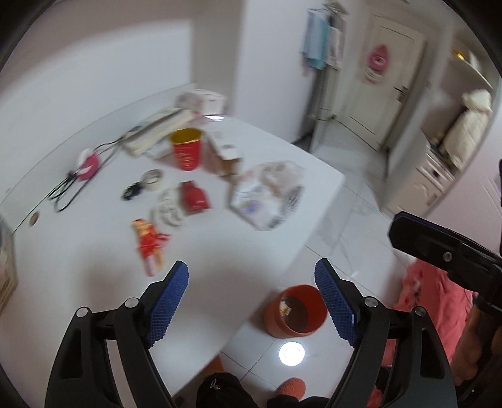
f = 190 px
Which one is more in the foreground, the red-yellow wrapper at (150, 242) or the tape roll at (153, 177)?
Going with the red-yellow wrapper.

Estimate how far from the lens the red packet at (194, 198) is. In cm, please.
Around 31 centimetres.

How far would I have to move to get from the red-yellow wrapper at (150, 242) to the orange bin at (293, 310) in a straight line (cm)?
It's about 85 centimetres.

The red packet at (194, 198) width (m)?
About 0.05 metres.

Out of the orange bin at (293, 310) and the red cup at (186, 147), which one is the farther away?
The orange bin is further away.

